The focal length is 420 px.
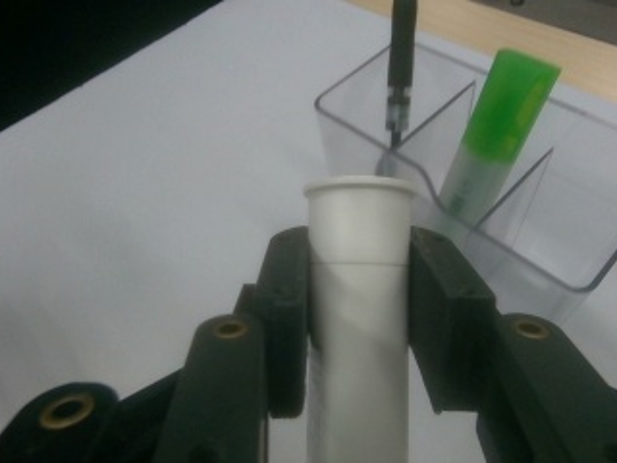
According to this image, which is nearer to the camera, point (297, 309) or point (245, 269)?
point (297, 309)

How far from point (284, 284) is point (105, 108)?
37.5 centimetres

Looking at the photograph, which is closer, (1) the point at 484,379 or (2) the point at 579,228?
(1) the point at 484,379

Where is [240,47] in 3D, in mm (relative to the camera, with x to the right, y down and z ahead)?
(-65, -177, 404)

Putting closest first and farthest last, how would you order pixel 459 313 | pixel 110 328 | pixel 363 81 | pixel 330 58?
pixel 459 313
pixel 363 81
pixel 110 328
pixel 330 58

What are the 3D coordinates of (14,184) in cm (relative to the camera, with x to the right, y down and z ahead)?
(-23.6, -3.8, 34.1)

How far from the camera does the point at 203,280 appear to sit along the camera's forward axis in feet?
0.857

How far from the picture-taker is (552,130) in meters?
0.168

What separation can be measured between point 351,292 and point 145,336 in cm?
20.5

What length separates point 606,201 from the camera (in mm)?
170

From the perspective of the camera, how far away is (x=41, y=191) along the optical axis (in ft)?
1.086

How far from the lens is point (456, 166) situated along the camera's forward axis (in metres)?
0.186

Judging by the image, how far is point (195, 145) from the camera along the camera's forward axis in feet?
1.094

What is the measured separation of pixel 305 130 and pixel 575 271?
205mm

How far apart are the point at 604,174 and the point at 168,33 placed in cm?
45.8

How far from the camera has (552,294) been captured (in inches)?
5.60

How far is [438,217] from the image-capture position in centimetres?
16.3

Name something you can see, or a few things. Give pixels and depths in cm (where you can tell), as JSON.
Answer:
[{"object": "white cylindrical tube", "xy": [359, 319], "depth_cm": 7.5}, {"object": "clear plastic three-compartment holder", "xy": [587, 203]}]
